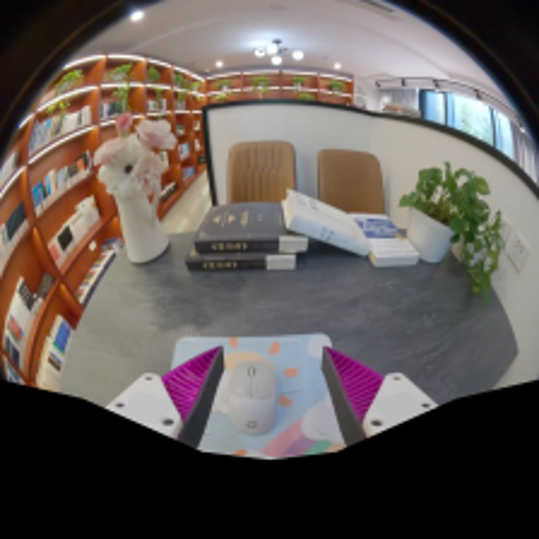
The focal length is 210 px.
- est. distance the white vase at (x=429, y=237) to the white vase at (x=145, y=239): 28 inches
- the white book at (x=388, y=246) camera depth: 18 inches
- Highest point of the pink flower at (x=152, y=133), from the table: 13 inches
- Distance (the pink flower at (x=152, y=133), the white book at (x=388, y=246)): 22 inches
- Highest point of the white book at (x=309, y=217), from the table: 4 inches
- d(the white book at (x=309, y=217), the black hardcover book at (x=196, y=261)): 10 inches
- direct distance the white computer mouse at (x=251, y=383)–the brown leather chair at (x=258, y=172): 46 inches
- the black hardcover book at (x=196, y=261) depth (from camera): 17 inches
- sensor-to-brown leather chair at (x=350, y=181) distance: 39 inches
